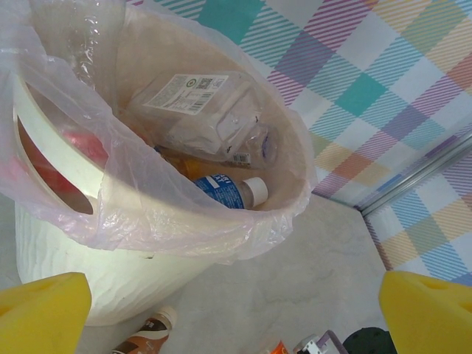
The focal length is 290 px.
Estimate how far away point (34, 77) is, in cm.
16.0
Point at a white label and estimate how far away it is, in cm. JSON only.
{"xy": [186, 94], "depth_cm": 30.1}
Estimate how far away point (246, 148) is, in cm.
30.6
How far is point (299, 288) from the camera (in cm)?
59.6
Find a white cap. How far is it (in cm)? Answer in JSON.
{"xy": [256, 184], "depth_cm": 30.8}
